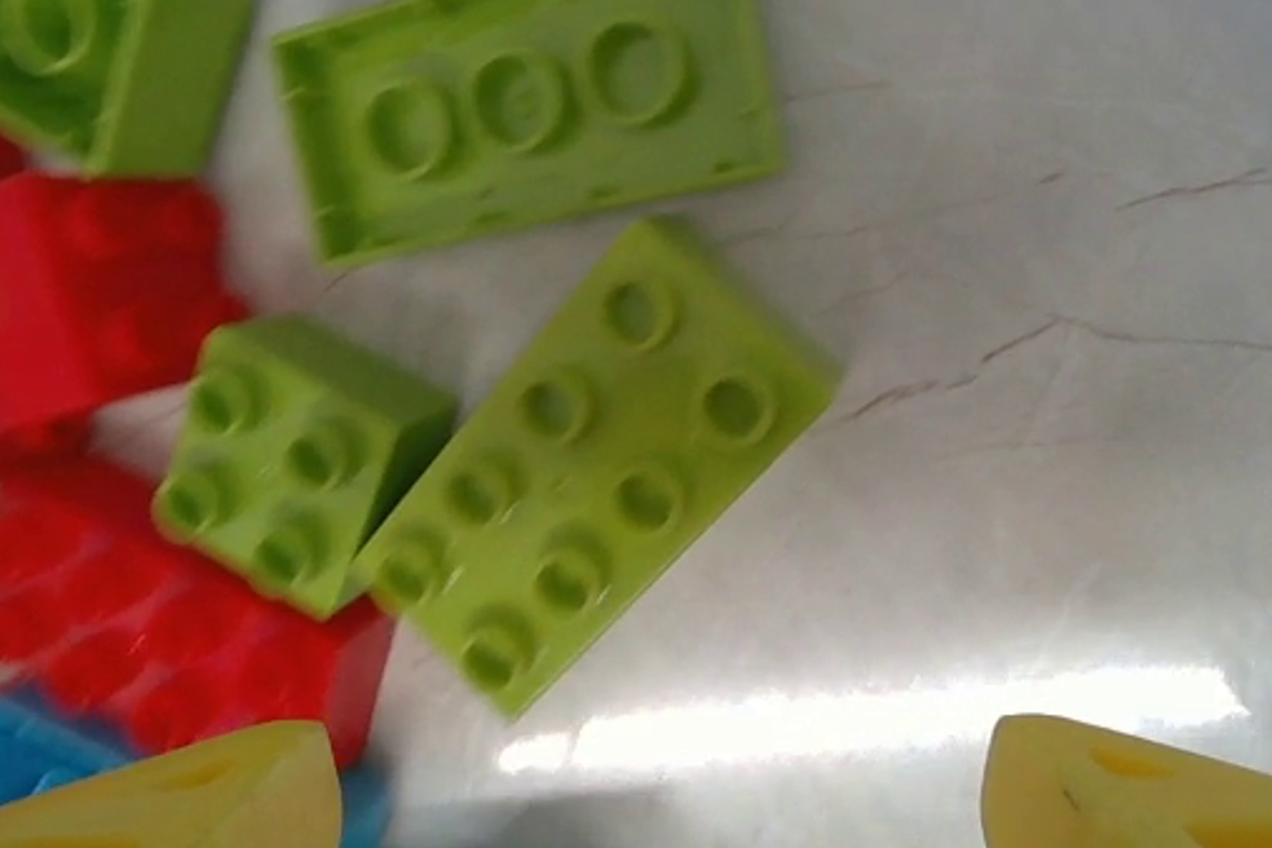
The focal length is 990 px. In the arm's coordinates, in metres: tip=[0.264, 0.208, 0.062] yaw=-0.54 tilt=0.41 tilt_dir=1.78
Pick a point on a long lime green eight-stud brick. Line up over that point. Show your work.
Long lime green eight-stud brick: pixel (603, 455)
Spot straight below the gripper: (756, 588)
Error right in the image ≈ -0.016 m
Error up in the image ≈ 0.023 m
Image right, in the arm's axes = (cos(yaw), sin(yaw)) = (cos(-0.54), sin(-0.54)) = (0.858, -0.514)
Image up, in the arm's axes = (-sin(yaw), cos(yaw)) = (0.514, 0.858)
Move = error right · image right + error up · image up = -0.016 · (0.858, -0.514) + 0.023 · (0.514, 0.858) = (-0.002, 0.028) m
Target = tip + move = (0.264, 0.208) + (-0.002, 0.028) = (0.262, 0.236) m
Distance to move = √((-0.002)² + 0.028²) = 0.028 m
Lined up to begin with (within 0.02 m)? 0.028 ≥ 0.02, so no
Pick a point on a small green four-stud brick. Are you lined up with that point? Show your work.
Small green four-stud brick: pixel (302, 455)
Spot straight below the gripper: (756, 588)
Error right in the image ≈ -0.057 m
Error up in the image ≈ 0.022 m
Image right, in the arm's axes = (cos(yaw), sin(yaw)) = (cos(-0.54), sin(-0.54)) = (0.858, -0.514)
Image up, in the arm's axes = (-sin(yaw), cos(yaw)) = (0.514, 0.858)
Move = error right · image right + error up · image up = -0.057 · (0.858, -0.514) + 0.022 · (0.514, 0.858) = (-0.038, 0.048) m
Target = tip + move = (0.264, 0.208) + (-0.038, 0.048) = (0.226, 0.256) m
Distance to move = √((-0.038)² + 0.048²) = 0.061 m
Lined up (within 0.02 m)? 0.061 ≥ 0.02, so no
